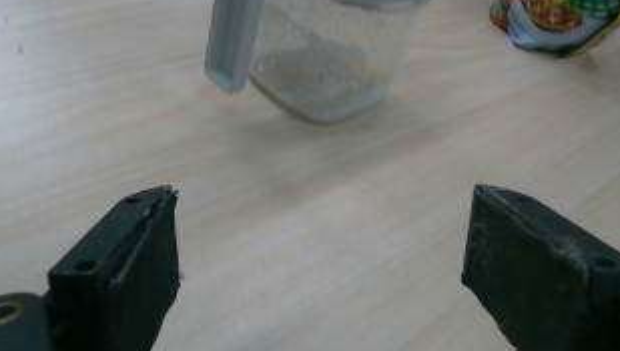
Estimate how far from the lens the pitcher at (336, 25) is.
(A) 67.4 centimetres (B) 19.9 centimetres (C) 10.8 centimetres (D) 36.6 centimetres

B

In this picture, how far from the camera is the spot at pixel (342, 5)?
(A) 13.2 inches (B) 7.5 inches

B

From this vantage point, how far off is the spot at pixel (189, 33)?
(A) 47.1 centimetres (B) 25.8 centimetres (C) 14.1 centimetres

B

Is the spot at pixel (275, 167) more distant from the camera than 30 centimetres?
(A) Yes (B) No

B

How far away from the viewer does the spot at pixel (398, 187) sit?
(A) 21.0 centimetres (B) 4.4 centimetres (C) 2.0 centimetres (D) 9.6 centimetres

A

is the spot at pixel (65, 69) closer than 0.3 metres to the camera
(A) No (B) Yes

B

